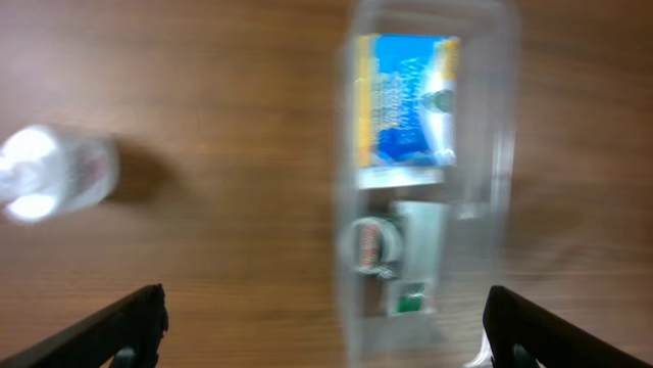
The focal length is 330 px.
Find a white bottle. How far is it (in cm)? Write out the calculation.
Location: (57, 162)
Endpoints: (59, 128), (59, 213)
Apparent span = 213 - 128 = 85 px
Physical span ~ 5.9 cm
Depth = focal length * physical span / apparent span = 330 * 5.9 / 85 = 22.9 cm
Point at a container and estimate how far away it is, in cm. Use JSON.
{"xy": [411, 312], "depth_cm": 35.5}
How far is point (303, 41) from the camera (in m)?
0.335
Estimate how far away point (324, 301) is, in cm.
36.4
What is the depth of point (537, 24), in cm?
38.7
